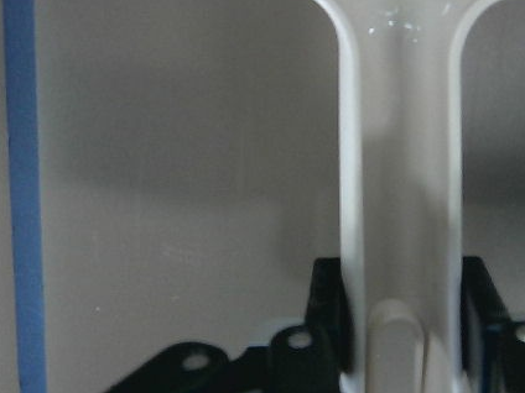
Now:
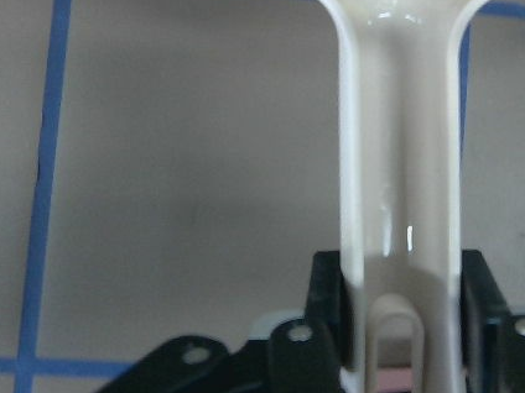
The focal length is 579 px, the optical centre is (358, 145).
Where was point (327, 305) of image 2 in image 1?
on the gripper
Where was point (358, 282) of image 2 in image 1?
moved
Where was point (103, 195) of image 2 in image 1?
out of view
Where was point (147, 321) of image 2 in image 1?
out of view
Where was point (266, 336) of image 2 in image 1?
on the gripper
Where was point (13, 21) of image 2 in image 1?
out of view
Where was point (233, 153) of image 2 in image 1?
out of view
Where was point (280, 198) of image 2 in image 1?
out of view
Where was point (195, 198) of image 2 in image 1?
out of view
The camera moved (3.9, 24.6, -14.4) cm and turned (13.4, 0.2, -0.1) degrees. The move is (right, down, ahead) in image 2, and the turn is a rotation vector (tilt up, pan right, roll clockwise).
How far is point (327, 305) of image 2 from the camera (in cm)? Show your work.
In image 1: it moves with the camera, so can't triangulate
Depth by eye ≈ 12.7 cm
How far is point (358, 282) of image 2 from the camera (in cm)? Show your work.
In image 1: it moved, so can't triangulate
Depth by eye ≈ 14.5 cm
